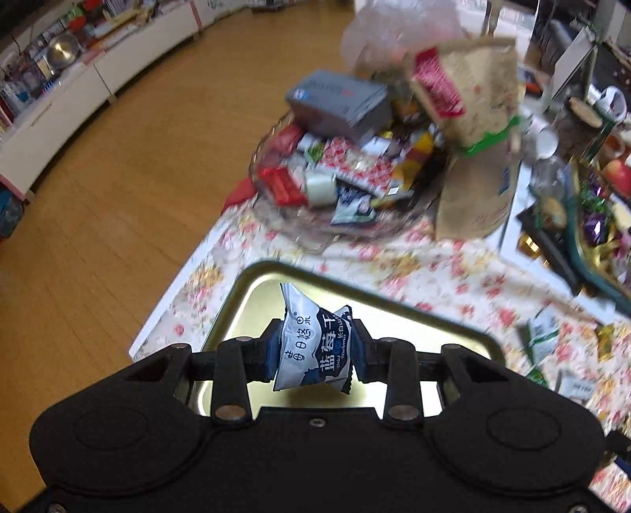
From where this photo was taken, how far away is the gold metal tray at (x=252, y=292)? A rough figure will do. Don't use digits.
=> Thirty-two centimetres.
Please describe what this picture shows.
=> A black gripper holds a blue and white packet above a gold tray on a table with a floral tablecloth, near a glass bowl filled with assorted packaged items.
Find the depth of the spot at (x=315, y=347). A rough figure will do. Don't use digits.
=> Thirteen centimetres.
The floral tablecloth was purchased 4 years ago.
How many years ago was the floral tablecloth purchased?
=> The floral tablecloth was purchased 4 years ago.
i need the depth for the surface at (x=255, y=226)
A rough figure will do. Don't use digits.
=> Thirty-five centimetres.
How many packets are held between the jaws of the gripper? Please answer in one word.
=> One
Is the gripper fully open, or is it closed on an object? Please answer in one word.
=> Closed
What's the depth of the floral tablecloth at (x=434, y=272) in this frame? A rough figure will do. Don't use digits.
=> Thirty-one centimetres.
